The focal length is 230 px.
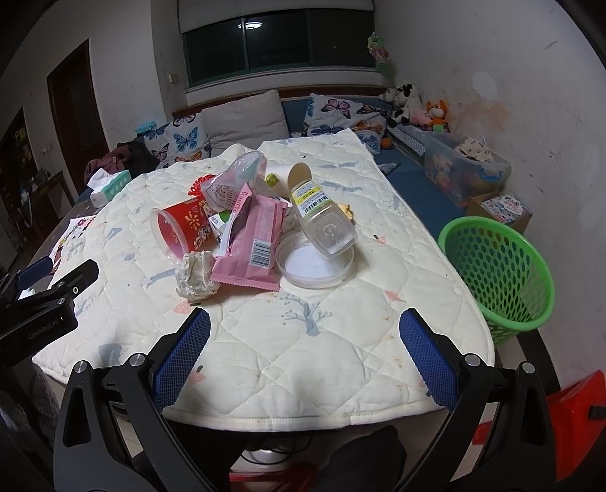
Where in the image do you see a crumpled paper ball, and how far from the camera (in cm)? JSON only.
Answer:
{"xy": [197, 274], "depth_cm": 23.0}

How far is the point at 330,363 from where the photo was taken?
19.2 centimetres

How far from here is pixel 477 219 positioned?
386 mm

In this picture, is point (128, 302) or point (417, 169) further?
point (417, 169)

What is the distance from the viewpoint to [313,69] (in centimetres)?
187.5

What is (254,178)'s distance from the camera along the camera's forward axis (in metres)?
0.292

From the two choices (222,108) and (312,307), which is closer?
(312,307)

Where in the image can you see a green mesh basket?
(500, 273)

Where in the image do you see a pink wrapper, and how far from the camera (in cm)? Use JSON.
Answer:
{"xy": [254, 242], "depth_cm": 26.0}

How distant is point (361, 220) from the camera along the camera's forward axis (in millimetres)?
352

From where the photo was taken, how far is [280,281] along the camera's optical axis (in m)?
0.274

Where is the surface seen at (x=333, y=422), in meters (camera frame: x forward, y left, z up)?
(0.151, -0.024, -0.148)

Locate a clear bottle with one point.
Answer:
(322,216)

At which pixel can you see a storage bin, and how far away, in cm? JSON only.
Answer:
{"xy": [466, 167], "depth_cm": 77.2}

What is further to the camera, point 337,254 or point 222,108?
point 222,108

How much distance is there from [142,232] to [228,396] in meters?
0.374

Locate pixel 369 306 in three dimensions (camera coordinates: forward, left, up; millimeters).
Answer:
(236, -69, -67)

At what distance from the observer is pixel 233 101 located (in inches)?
56.15

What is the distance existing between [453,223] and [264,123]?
146.3 cm

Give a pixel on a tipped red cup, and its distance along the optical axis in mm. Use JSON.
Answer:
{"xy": [178, 227], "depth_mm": 265}

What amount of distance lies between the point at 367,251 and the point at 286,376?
0.187 meters

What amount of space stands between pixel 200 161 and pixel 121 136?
6.100ft

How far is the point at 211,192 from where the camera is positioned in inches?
11.28
